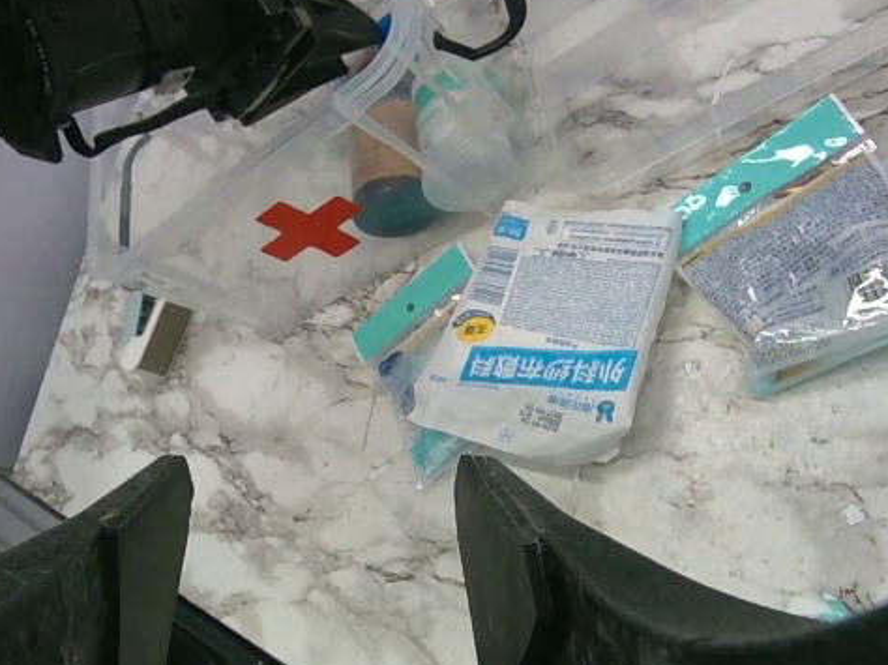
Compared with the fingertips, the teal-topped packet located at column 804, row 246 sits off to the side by 165 mm right.
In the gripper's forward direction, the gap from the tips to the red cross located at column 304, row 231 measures 212 mm.
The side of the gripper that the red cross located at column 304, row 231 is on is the left.
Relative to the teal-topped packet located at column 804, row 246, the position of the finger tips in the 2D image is lower.
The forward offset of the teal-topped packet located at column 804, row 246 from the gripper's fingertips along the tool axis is 114 mm.
